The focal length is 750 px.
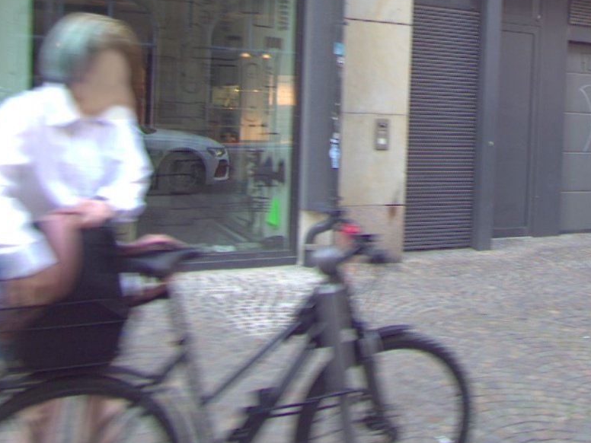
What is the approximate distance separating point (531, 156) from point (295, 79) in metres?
3.46

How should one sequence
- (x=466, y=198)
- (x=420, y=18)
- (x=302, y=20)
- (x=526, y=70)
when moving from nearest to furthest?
1. (x=302, y=20)
2. (x=420, y=18)
3. (x=466, y=198)
4. (x=526, y=70)

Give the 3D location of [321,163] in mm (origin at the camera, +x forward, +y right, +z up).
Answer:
(6805, 245, 503)

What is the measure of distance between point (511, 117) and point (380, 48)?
2285 millimetres

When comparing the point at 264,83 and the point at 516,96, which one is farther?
the point at 516,96

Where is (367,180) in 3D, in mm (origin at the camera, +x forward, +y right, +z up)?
(7186, 705, 376)

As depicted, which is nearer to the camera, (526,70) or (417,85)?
(417,85)

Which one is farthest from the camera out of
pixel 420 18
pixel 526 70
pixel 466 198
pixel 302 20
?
pixel 526 70

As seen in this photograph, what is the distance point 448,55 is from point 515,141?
1.57 meters

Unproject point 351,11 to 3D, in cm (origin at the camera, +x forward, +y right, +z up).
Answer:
(683, 52, 188)

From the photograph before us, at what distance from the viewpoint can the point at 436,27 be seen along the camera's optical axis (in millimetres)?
7549

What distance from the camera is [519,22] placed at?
831cm

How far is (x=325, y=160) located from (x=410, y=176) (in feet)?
4.19

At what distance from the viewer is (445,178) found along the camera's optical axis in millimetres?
7822

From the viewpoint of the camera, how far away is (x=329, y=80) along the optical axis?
6.63 metres

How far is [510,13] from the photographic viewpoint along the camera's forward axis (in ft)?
26.9

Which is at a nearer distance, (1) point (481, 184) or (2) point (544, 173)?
(1) point (481, 184)

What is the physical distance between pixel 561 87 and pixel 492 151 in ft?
4.36

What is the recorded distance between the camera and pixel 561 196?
904 centimetres

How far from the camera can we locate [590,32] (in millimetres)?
8707

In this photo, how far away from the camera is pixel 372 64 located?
22.9 feet

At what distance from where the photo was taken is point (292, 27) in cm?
668

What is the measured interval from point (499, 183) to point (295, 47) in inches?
126
